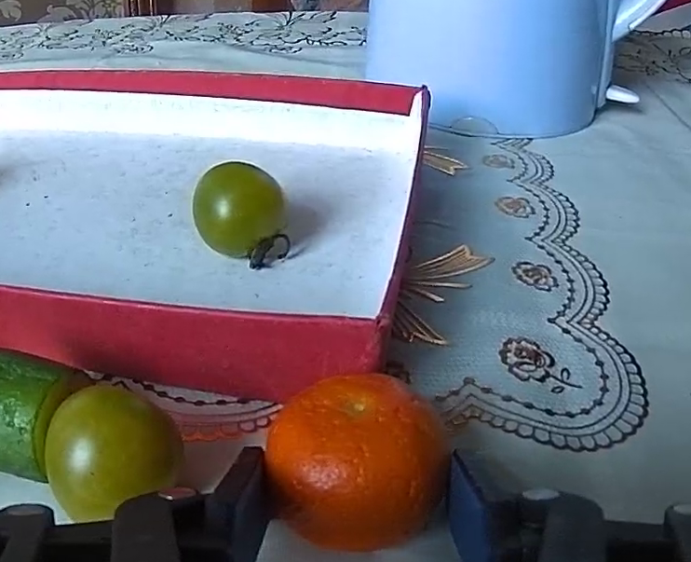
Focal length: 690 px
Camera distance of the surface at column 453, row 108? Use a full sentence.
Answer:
The z-distance from the camera to the surface at column 453, row 108 is 381 mm.
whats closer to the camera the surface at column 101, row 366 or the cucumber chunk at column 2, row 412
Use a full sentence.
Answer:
Comparing how far the surface at column 101, row 366 and the cucumber chunk at column 2, row 412 are from the camera, the nearer is the cucumber chunk at column 2, row 412.
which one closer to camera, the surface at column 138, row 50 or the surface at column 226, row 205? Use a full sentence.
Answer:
The nearer to the camera, of the surface at column 138, row 50 and the surface at column 226, row 205, is the surface at column 226, row 205.
